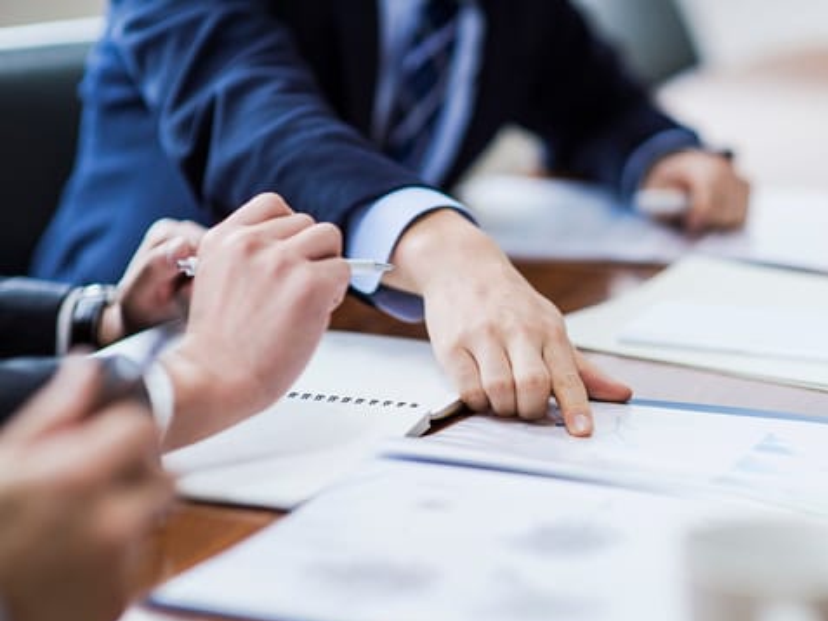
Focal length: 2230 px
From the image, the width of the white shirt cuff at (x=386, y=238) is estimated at 8 cm.
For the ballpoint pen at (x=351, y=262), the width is 1 cm.
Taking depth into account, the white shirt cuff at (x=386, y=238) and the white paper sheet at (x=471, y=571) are 41 cm apart.
